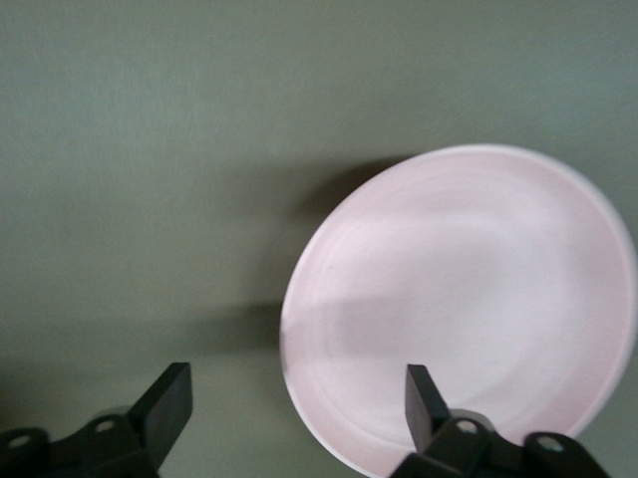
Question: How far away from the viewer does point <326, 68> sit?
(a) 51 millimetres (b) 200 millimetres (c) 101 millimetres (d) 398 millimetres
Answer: (b) 200 millimetres

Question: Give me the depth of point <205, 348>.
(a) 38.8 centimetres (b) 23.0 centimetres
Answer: (b) 23.0 centimetres

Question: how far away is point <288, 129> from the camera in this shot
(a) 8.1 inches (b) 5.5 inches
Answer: (a) 8.1 inches

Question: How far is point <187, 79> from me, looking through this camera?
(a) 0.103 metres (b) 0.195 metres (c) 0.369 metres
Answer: (b) 0.195 metres

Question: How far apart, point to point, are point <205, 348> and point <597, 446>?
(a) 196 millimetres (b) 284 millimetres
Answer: (b) 284 millimetres

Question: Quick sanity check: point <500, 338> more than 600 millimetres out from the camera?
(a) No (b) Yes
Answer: (a) No

